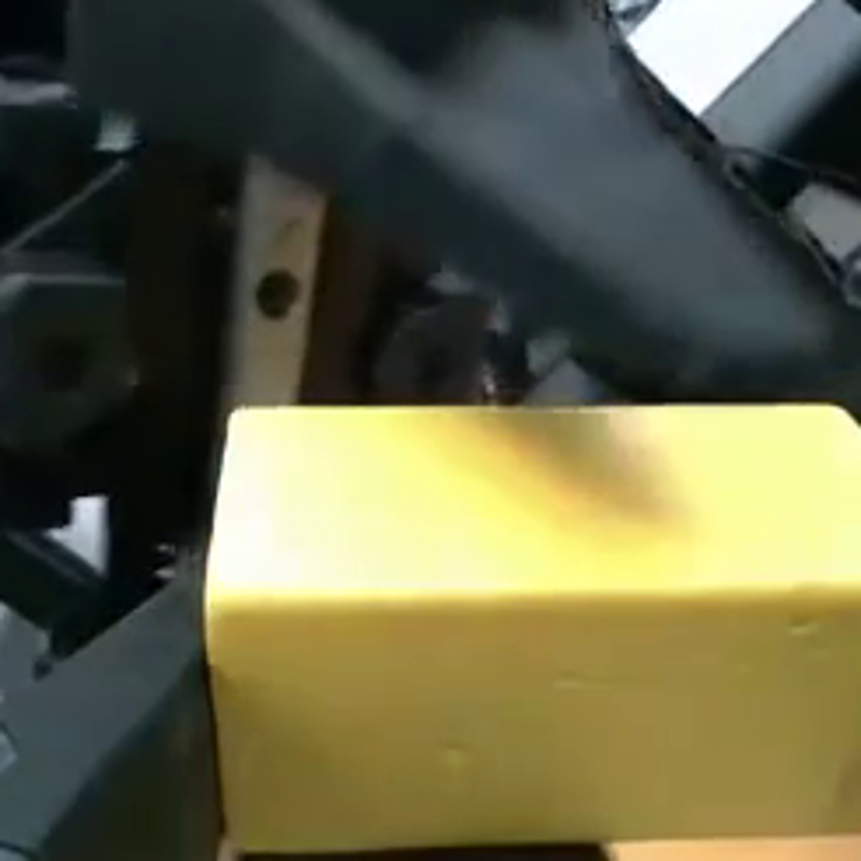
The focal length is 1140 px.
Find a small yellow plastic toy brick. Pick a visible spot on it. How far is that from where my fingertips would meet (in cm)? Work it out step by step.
Where the fingertips would meet: pixel (509, 628), depth ≈ 10.9 cm
Small yellow plastic toy brick: pixel (579, 621), depth ≈ 9.4 cm
Ahead = object depth − fingertip depth = 9.4 − 10.9 = -1.5 cm
Right of the fingertips ≈ 0.4 cm
Down from the fingertips ≈ -0.3 cm
Straight-line distance = √(ahead² + right² + down²) = √((-1.5)² + 0.4² + (-0.3)²) = 1.6 cm
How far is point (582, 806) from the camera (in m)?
0.103
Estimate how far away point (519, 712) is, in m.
0.097
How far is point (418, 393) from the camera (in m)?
0.171
